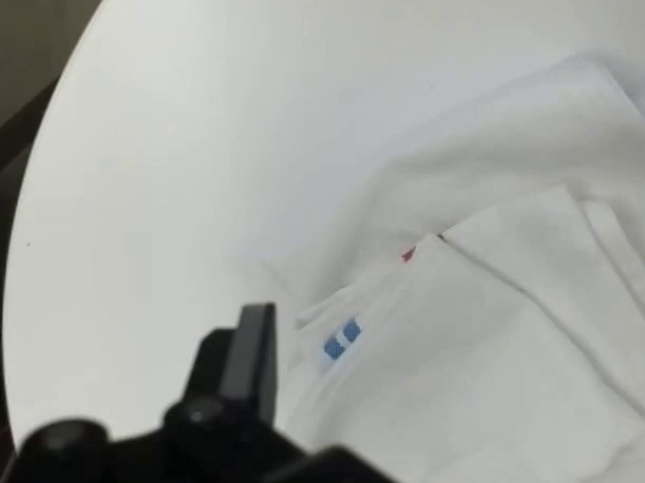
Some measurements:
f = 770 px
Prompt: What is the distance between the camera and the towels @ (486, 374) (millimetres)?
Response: 399 mm, roughly.

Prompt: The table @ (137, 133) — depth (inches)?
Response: The table @ (137, 133) sits about 17.1 in away.

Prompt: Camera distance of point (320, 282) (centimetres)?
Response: The depth is 42.9 cm.

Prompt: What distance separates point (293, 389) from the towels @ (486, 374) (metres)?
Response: Approximately 0.111 m.

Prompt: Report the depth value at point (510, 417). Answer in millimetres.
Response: 401 mm from the camera.

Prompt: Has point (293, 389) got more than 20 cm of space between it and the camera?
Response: Yes

